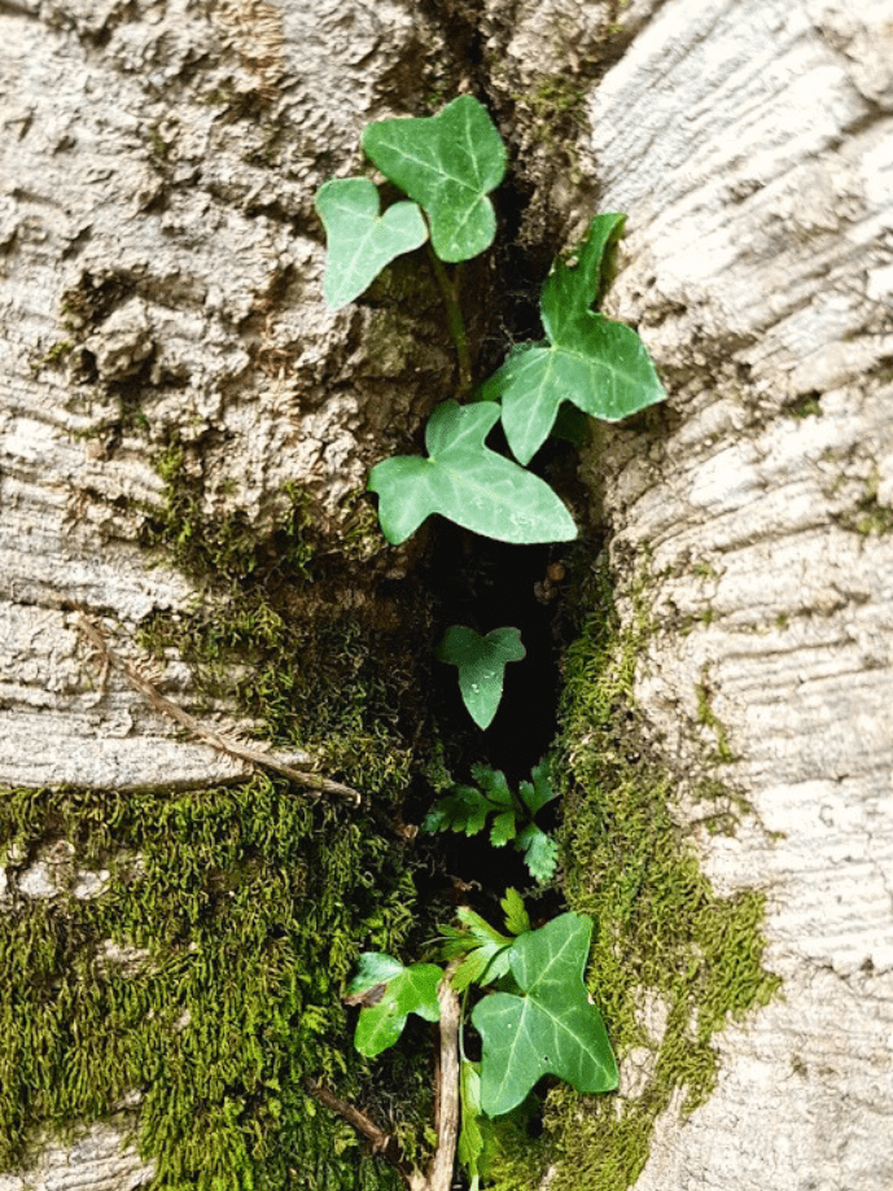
Q: Give me the direct distance from the green stem at (454, 320) to the ivy plant at (530, 371). A rough figure will do. Write numbers in words.
A: Twenty-four millimetres.
Q: Tell me the distance between the camera and the ivy leaf at (574, 357). A rough figure will do. Write numbers in words.
A: Three hundred forty-five millimetres.
Q: Give me the depth of the ivy plant at (530, 371). A rough figure will do. Write numbers in words.
A: Three hundred fifty-one millimetres.
Q: How far is the green stem at (454, 320) from me, looking through this camera? A rough figure will do. Write numbers in words.
A: Three hundred sixty millimetres.
Q: Can you measure the bare stick at (202, 730) to the ivy leaf at (574, 357)? A rough figure will do. Write numbers in words.
A: One hundred twenty-seven millimetres.
Q: From this vantage point, how far off is the bare stick at (202, 730)? A rough figure will do. Write numbers in words.
A: Three hundred fifty-seven millimetres.
